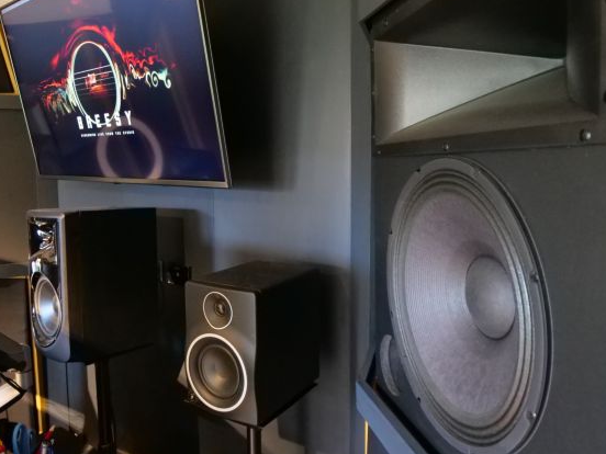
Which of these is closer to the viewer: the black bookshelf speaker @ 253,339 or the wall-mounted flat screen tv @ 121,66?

The black bookshelf speaker.

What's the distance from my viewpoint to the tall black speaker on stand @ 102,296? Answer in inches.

59.7 in.

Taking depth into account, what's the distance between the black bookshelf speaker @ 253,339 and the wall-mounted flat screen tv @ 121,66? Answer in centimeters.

91.8 cm.

